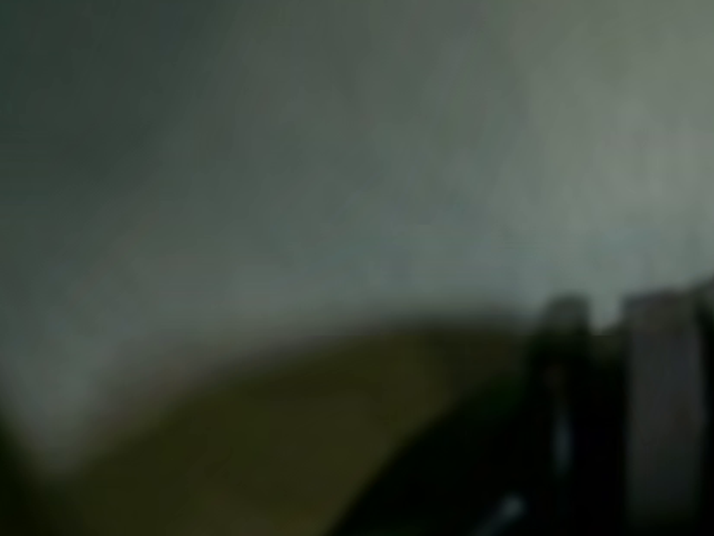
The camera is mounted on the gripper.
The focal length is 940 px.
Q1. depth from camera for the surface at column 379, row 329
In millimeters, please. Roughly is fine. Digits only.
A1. 117

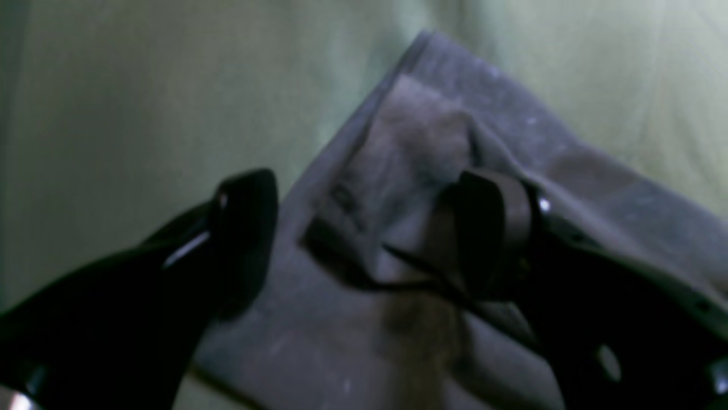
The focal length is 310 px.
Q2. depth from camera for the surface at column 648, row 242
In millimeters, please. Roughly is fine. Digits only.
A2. 131

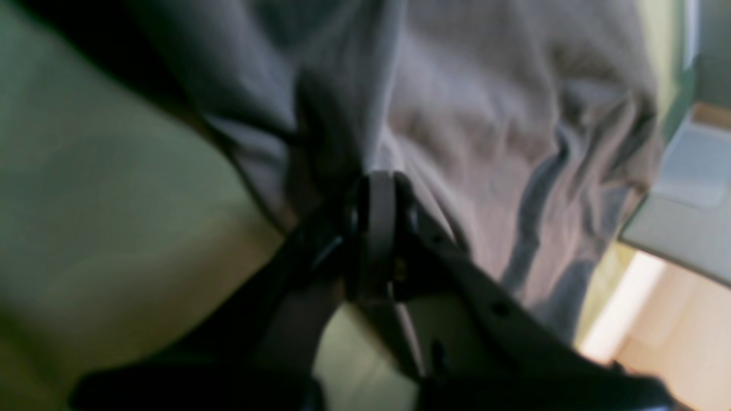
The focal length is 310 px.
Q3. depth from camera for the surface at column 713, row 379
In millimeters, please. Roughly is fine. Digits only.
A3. 1012

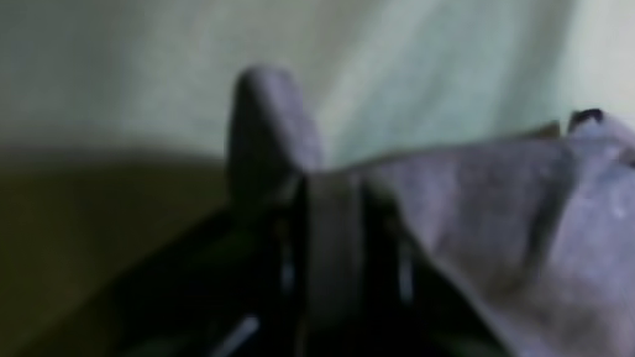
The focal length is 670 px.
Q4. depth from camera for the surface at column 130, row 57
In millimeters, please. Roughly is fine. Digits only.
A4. 195

